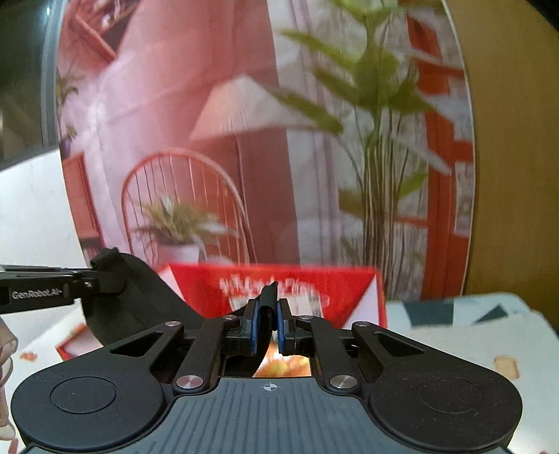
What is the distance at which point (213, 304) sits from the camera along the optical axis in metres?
0.39

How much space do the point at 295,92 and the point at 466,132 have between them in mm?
361

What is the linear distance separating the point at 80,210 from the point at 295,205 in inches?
30.70

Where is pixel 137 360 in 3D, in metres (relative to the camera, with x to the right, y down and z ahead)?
(-0.036, 0.033, 0.061)

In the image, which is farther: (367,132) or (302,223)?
(302,223)

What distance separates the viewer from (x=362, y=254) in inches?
21.46

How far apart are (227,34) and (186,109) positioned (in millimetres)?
206

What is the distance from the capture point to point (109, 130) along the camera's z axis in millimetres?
620

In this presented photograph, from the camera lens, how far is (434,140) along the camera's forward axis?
408 millimetres

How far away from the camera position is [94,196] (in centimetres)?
72.5

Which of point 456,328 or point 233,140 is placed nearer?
point 456,328

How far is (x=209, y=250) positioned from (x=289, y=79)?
45.0cm

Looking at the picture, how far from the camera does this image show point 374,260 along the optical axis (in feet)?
1.77

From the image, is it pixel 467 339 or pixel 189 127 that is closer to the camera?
pixel 467 339

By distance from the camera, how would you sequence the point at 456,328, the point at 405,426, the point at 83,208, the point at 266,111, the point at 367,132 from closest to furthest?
the point at 405,426 → the point at 456,328 → the point at 367,132 → the point at 266,111 → the point at 83,208

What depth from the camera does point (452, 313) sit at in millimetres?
361

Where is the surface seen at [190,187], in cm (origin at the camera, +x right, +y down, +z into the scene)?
(-19.0, -13.7, 60.8)

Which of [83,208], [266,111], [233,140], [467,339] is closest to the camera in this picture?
[467,339]

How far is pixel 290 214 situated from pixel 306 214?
0.116ft

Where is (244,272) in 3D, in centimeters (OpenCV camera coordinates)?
(-3.3, 3.9, 34.7)

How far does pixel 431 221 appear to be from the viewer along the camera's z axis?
466 millimetres

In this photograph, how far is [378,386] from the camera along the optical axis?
2.06 inches

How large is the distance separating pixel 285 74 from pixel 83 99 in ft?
2.26
